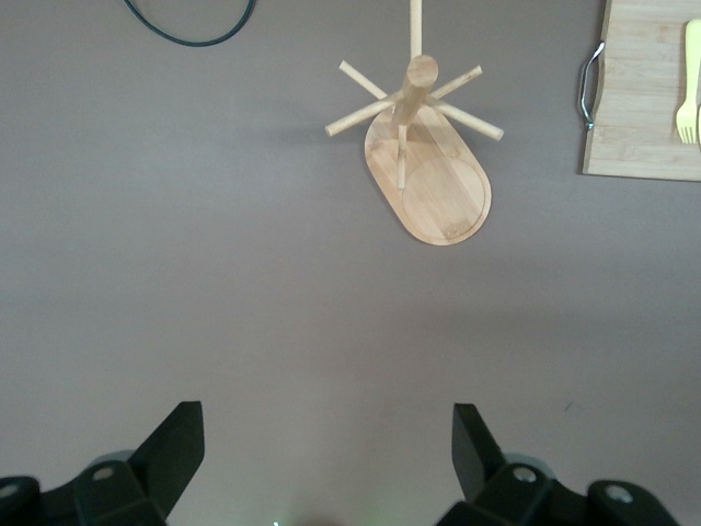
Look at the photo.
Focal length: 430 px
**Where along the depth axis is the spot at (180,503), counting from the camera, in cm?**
The depth is 71 centimetres.

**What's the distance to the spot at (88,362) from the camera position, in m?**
0.68 metres from the camera.

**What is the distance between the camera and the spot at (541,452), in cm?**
Roughly 68 centimetres.

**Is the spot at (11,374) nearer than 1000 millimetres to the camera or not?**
Yep.

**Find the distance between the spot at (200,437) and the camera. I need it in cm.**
About 15 centimetres from the camera.

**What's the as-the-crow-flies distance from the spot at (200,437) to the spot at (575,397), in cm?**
~67 centimetres

